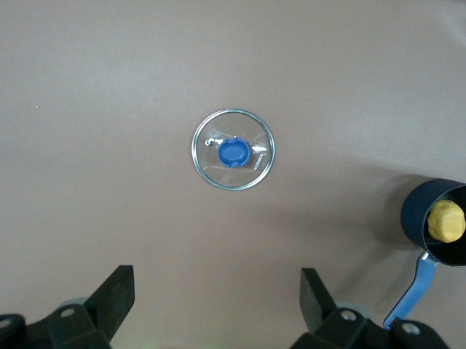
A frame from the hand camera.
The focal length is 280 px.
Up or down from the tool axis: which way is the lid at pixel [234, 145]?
up
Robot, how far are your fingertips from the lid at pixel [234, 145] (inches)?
15.6 in
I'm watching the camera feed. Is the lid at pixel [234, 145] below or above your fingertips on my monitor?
above
